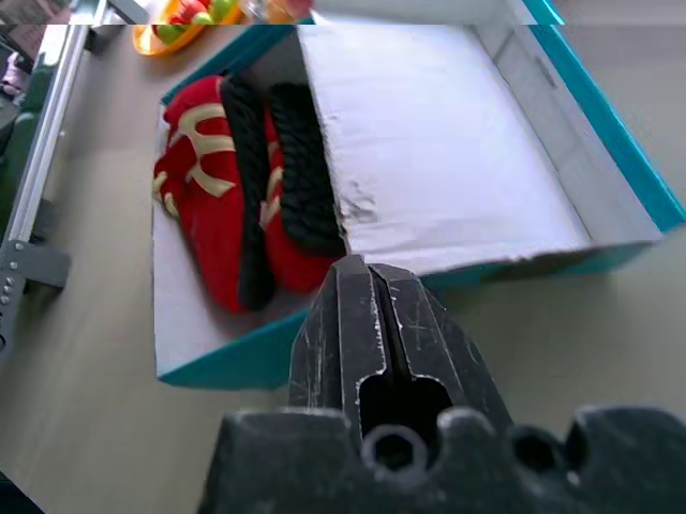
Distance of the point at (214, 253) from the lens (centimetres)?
Roughly 25.7 cm.
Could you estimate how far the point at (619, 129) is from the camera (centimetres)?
Roughly 16.2 cm.
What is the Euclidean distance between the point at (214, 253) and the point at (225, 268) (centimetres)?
Roughly 1.2 cm.
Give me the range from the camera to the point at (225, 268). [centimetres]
Roughly 25.4 cm.
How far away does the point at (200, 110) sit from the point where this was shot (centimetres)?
Roughly 27.3 cm.
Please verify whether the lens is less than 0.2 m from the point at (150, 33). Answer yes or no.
No.
